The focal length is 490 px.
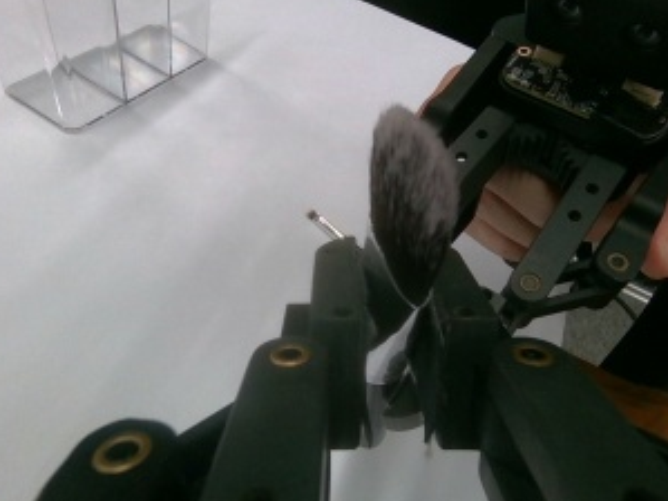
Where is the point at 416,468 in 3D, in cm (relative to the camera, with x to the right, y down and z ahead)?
(3.7, 9.7, 21.5)

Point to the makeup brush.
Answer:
(412, 204)

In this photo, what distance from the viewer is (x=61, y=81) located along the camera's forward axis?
0.259m

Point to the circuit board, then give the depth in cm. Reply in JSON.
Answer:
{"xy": [584, 86], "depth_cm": 13.8}

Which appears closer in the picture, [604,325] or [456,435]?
[456,435]

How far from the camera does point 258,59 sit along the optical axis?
374 millimetres

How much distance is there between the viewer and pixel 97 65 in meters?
0.272

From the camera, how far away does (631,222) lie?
0.409 feet

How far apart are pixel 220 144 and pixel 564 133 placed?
0.727 feet

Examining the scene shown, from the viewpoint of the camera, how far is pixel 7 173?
0.846 feet

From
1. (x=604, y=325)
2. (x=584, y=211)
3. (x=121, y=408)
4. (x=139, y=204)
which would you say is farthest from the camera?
(x=604, y=325)

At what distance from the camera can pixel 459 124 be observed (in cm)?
15.0

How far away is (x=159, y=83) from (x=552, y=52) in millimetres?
267

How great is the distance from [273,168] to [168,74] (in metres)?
0.104

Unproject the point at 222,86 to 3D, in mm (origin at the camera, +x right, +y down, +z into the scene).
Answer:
(-80, -117, 344)

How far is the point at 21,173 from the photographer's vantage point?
0.852 ft

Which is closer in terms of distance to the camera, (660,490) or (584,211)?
(660,490)

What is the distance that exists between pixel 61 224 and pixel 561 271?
23.5cm

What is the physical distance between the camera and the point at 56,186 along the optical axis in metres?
0.260
